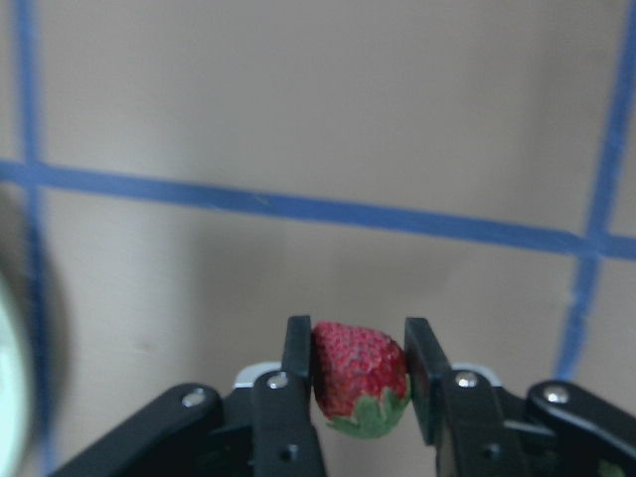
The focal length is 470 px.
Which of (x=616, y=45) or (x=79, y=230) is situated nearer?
(x=616, y=45)

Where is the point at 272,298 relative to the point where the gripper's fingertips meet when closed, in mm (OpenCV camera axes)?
(-36, -10, 53)

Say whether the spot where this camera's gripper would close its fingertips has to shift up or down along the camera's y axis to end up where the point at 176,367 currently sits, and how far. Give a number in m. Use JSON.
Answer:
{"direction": "down", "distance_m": 0.023}

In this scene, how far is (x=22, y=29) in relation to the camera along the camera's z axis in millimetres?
195

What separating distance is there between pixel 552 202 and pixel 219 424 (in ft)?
0.528

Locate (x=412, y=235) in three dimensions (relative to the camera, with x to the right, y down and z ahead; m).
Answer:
(0.038, -0.001, 0.203)

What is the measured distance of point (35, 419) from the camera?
0.730 feet

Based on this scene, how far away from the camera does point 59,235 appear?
21.1cm

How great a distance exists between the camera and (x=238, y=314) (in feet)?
0.705

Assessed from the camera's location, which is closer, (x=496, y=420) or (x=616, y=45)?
(x=496, y=420)

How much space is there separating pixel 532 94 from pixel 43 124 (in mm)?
208

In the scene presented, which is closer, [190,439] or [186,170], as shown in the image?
[190,439]

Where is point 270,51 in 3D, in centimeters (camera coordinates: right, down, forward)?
(-2.3, -7.6, 19.1)

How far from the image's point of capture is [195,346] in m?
0.219

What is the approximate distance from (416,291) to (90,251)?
149 mm

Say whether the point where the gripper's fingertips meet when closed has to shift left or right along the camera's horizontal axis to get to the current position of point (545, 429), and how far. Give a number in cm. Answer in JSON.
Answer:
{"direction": "right", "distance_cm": 3.6}

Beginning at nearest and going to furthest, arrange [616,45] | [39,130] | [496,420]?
[496,420] < [616,45] < [39,130]

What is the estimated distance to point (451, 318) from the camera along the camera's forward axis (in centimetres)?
20.9

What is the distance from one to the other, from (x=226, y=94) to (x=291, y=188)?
48mm

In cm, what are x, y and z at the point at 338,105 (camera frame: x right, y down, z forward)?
(0.5, -5.5, 19.4)

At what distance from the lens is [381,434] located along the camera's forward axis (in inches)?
5.14

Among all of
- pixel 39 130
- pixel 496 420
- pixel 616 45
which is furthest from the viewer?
pixel 39 130

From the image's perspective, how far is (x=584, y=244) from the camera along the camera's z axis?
0.199 meters

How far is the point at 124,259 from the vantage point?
0.212 m

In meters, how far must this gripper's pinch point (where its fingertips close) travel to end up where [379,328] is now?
0.055

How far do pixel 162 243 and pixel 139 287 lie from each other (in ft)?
0.079
